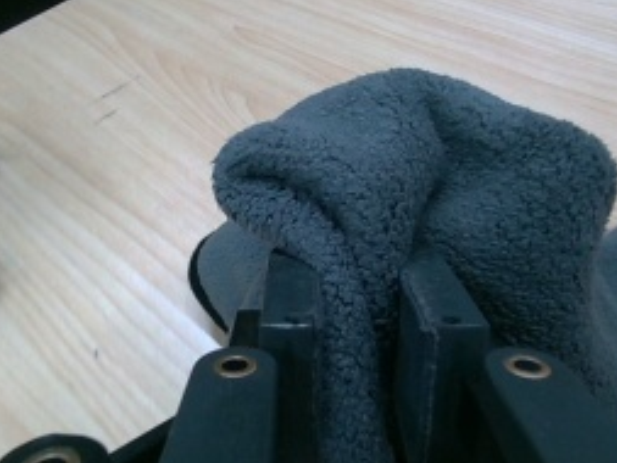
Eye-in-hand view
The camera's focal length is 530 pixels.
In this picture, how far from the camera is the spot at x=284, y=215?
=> 9.5 centimetres.
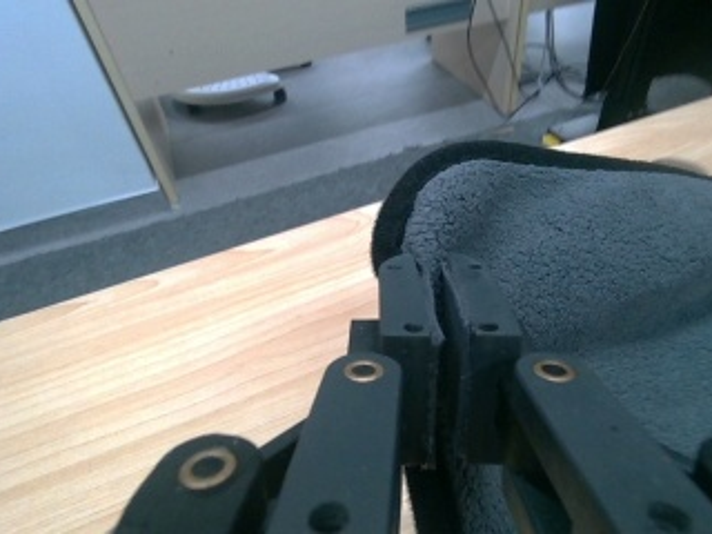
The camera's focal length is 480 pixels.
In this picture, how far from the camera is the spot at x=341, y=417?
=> 6.2 centimetres.
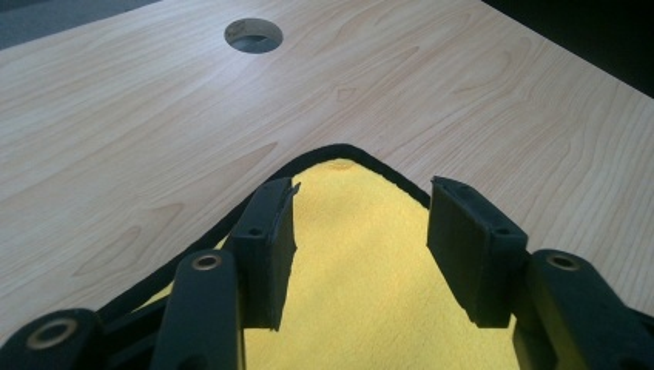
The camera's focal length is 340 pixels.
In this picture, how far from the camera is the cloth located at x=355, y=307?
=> 17.4 centimetres.
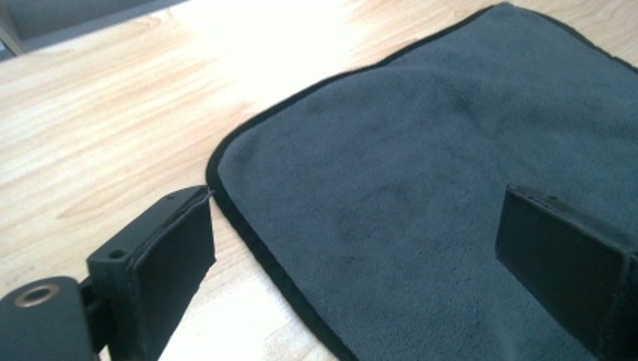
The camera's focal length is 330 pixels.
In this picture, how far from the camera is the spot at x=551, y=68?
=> 30.3 centimetres.
